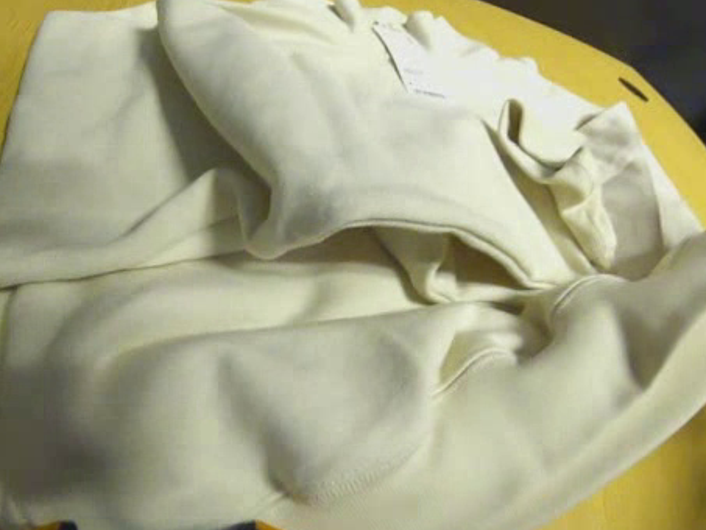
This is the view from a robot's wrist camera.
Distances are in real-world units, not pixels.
The distance from point column 201, row 41 to point column 550, row 64 is 18in.
The distance from point column 92, row 106 to point column 7, row 116 is 2in.
The distance from point column 314, row 206 to point column 438, row 256 is 3in.
